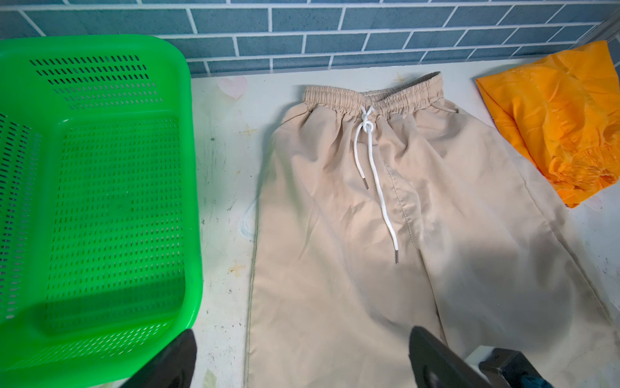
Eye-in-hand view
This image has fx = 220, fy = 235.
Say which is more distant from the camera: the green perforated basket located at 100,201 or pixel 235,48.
pixel 235,48
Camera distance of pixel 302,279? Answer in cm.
about 32.0 cm
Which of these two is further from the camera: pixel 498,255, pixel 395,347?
pixel 498,255
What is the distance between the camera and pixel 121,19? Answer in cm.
about 32.4 cm
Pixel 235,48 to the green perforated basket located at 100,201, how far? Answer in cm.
about 32.3 cm
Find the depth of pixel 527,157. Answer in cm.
about 41.0 cm
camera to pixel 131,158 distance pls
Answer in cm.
about 33.7 cm
